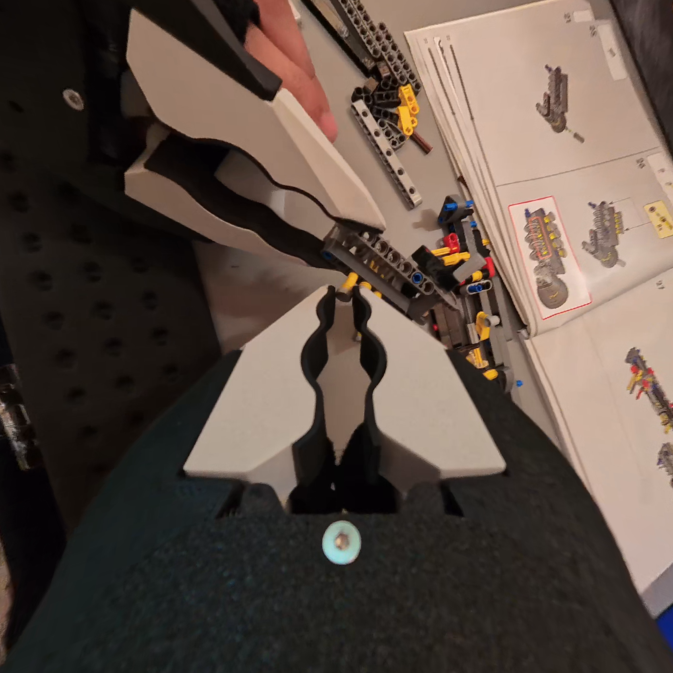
I need the actual distance from the open instruction booklet at pixel (565, 126) to pixel (296, 78), not the on-screen one.
The real-world distance between the open instruction booklet at pixel (565, 126) and pixel (296, 78) is approximately 283 mm.
I need the actual distance from pixel (187, 382) to pixel (209, 470), not the on-screen one.
The real-world distance between pixel (187, 382) and pixel (209, 470) is approximately 141 mm.
I need the actual distance from pixel (322, 27) to pixel (342, 96), not the on-screen one.
The real-world distance between pixel (322, 27) and pixel (342, 96) is approximately 50 mm.
I need the actual distance from pixel (198, 320) to pixel (643, 16), not the on-screen one.
The real-world distance between pixel (198, 320) and pixel (643, 16) is approximately 463 mm.
How far off is the open instruction booklet at pixel (565, 126) from whoever took this picture?
Measured from the camera, the open instruction booklet at pixel (565, 126) is 268 mm away.
Please tell me the depth of pixel (296, 78) as seen from the camera.
The camera is separated from pixel (296, 78) by 114 mm.
What's the distance from my viewpoint to pixel (342, 96)?
Pixel (342, 96) lies at roughly 229 mm from the camera.
Which is the more distant of pixel (187, 382) and pixel (643, 16)?
For pixel (187, 382) versus pixel (643, 16), the deeper object is pixel (643, 16).
